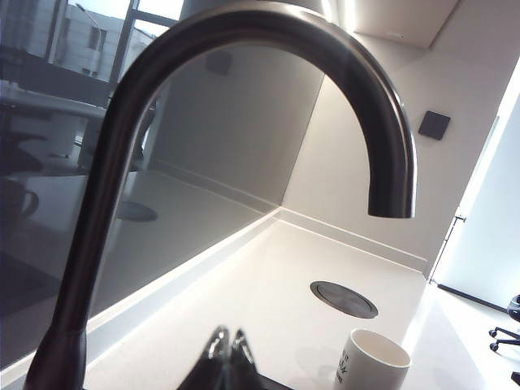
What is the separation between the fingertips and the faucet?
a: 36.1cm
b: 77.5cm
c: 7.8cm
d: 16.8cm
d
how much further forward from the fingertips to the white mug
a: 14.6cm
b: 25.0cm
b
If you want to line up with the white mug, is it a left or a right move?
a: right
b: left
a
